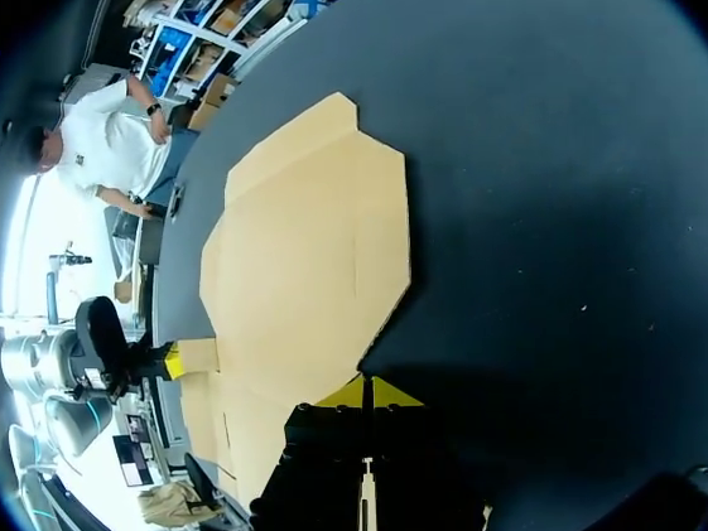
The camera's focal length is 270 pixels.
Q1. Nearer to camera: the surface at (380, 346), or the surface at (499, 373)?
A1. the surface at (499, 373)

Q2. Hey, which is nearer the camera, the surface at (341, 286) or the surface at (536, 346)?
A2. the surface at (536, 346)

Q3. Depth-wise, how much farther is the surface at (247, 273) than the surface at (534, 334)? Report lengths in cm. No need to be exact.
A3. 13 centimetres

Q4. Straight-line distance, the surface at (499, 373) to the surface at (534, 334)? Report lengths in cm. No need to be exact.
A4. 2 centimetres

